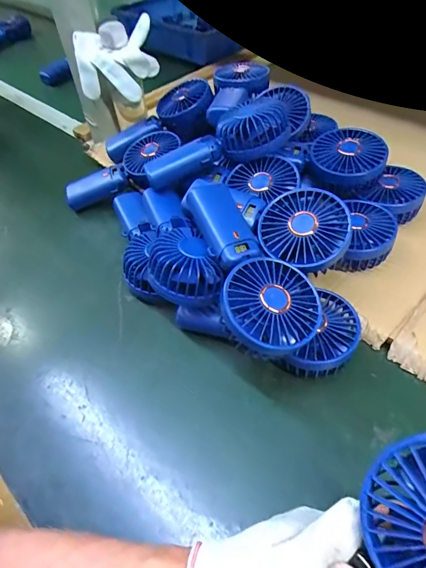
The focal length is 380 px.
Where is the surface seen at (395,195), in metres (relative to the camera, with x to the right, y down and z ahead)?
(0.218, -0.105, 0.459)

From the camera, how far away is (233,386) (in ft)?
1.24

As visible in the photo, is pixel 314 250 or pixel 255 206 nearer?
pixel 314 250

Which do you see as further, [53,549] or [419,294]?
[419,294]

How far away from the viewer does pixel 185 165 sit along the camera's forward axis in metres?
0.45

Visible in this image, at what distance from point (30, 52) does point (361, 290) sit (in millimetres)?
1269

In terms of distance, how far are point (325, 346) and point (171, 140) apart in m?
0.36

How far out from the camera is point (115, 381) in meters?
0.39

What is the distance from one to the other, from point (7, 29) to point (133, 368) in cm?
120.9

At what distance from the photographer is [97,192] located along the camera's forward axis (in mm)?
549

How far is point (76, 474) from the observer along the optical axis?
0.34 m

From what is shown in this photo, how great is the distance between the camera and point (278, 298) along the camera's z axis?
327 mm

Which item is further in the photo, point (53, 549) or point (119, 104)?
point (119, 104)

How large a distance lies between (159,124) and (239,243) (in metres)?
0.32

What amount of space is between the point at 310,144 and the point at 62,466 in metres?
0.44

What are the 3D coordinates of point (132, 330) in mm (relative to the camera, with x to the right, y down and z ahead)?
(-90, 52, 429)

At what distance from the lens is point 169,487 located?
32.3 centimetres

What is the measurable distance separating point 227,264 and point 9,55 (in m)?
1.20

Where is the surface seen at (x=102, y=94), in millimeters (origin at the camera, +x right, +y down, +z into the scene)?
(-166, -284, 576)

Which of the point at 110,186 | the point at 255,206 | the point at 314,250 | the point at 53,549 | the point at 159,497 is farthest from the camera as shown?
the point at 110,186

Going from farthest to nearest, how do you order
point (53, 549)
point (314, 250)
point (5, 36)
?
point (5, 36) → point (314, 250) → point (53, 549)

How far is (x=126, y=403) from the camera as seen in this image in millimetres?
372

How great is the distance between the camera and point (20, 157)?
0.81 meters
